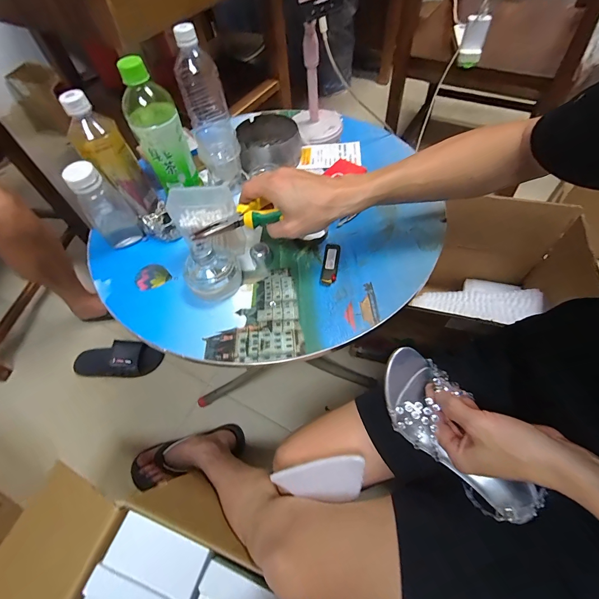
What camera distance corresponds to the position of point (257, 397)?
0.869 meters

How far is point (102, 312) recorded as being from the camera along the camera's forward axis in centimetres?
100.7

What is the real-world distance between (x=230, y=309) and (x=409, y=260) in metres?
0.259

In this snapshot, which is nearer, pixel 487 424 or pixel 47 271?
pixel 487 424

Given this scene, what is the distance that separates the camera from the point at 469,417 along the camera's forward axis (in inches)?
12.44

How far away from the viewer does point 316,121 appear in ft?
2.062

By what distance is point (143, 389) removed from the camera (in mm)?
922

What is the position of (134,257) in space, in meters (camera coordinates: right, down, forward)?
(-0.260, -0.066, 0.504)

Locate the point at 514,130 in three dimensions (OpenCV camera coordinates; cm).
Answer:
(25.4, -20.1, 38.0)

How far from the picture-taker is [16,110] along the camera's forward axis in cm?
149.2

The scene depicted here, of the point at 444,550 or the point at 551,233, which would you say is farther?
the point at 551,233

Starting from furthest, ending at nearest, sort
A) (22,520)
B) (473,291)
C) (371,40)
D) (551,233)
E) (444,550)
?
(371,40), (473,291), (551,233), (22,520), (444,550)

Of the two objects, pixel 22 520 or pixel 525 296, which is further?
pixel 525 296

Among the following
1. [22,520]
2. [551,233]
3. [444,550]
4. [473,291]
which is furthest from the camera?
[473,291]

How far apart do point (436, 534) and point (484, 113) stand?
1672 mm

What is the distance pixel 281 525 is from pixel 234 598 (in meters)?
0.157

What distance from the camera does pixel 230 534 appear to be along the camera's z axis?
0.474 meters

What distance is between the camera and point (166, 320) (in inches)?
16.98

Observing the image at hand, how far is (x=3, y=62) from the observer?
1438 millimetres

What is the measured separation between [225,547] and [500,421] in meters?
0.401

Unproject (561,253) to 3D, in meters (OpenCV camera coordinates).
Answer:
(0.645, -0.112, 0.789)

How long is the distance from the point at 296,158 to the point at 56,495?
750 millimetres

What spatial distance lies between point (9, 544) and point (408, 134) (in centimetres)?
175.5
